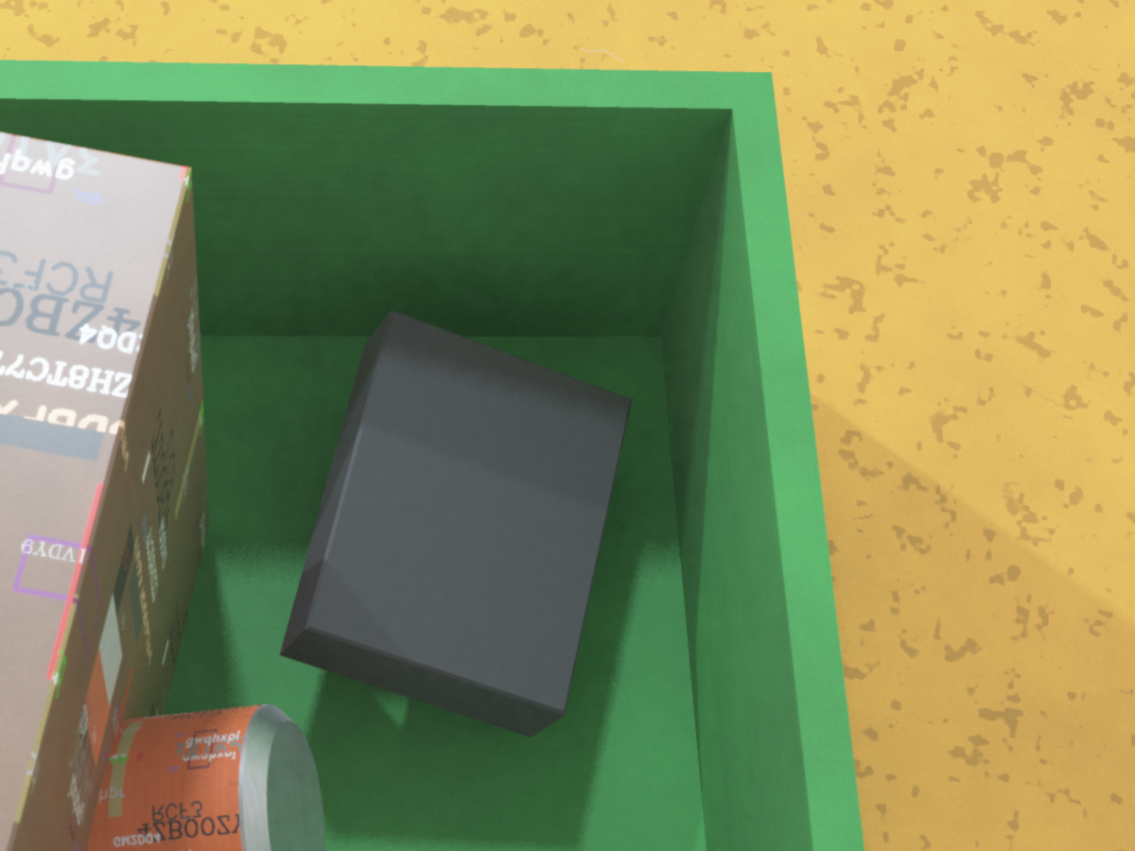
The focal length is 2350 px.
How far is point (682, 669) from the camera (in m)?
0.63
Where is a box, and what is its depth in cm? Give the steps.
Pixel: (460, 528)
Endpoints: (417, 700), (512, 355)
Size in pixels = √((512 − 417)² + (700 − 355)²) = 358 px
True size ≈ 9.3 cm
Distance = focal length × true size / size in pixels = 2350 × 9.3 / 358 = 61.0 cm
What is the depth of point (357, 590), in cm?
57.6
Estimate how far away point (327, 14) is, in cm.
72.0
